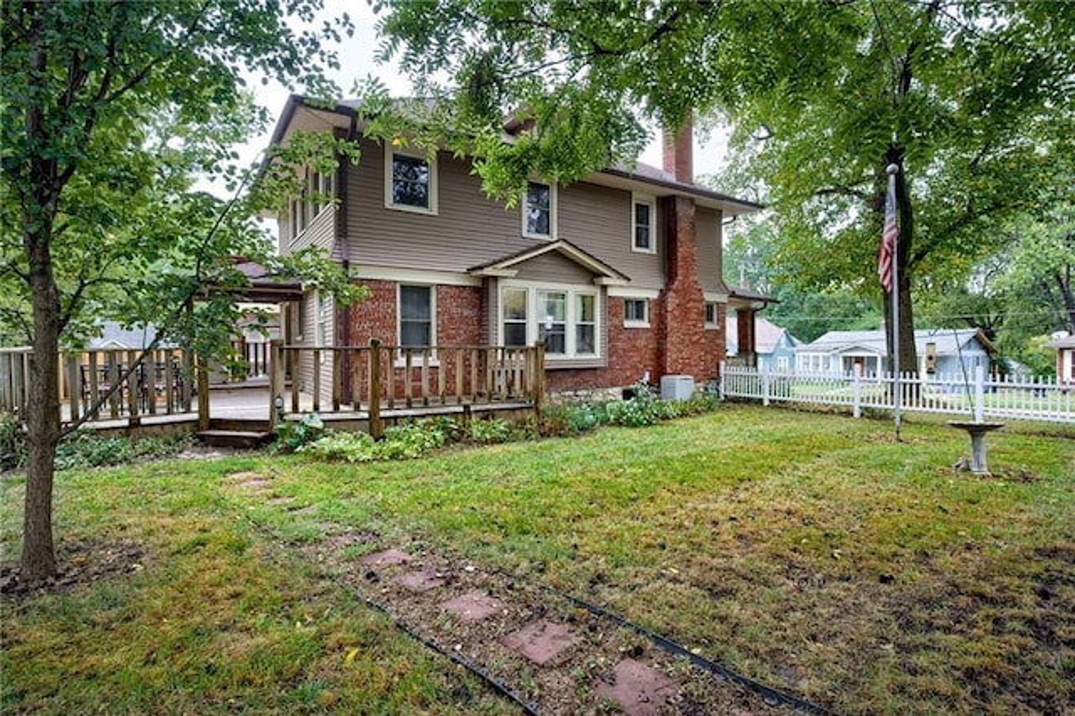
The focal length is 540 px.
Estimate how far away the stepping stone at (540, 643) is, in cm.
262.3
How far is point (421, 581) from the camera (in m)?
3.291
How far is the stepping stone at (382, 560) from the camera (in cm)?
362.1
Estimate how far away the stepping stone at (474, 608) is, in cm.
295.8
